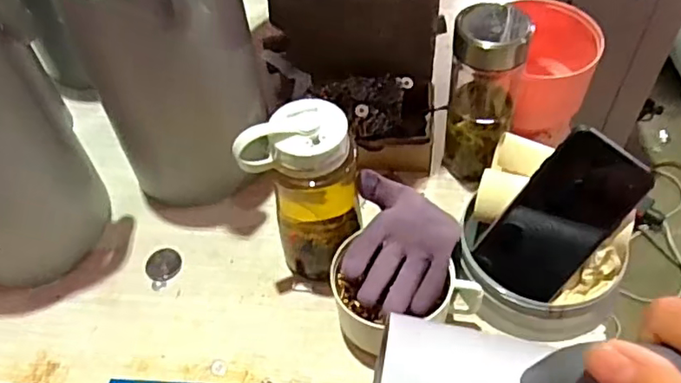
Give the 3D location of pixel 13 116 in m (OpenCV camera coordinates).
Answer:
(-0.272, -0.063, 0.491)

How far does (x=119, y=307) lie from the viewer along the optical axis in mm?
591

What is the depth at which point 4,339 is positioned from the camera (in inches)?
22.73

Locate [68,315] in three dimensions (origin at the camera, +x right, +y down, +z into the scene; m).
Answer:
(-0.274, 0.126, 0.592)

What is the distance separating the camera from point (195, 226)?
64.9 cm

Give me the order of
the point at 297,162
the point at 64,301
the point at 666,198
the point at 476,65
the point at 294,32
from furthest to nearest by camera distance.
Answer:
the point at 666,198 > the point at 294,32 > the point at 64,301 > the point at 476,65 > the point at 297,162

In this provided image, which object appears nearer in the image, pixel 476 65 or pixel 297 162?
pixel 297 162

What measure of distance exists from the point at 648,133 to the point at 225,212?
1.440 m

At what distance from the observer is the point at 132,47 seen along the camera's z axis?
522 mm

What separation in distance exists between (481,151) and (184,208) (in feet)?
1.129

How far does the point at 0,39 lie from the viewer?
0.460m

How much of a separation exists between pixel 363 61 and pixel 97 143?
355 mm

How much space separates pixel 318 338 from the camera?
54.4 cm

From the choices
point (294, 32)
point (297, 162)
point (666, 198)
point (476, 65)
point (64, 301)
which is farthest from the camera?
point (666, 198)

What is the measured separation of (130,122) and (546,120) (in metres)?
0.473

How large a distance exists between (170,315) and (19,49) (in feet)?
0.914

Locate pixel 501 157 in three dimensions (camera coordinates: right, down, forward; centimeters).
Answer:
(16.3, -3.5, 57.1)

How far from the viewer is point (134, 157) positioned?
623mm

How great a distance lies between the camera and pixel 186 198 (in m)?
0.661

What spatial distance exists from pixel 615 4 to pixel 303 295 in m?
0.872

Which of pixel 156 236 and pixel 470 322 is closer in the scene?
pixel 470 322

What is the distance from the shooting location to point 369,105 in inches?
25.45

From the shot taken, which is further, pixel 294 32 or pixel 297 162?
pixel 294 32
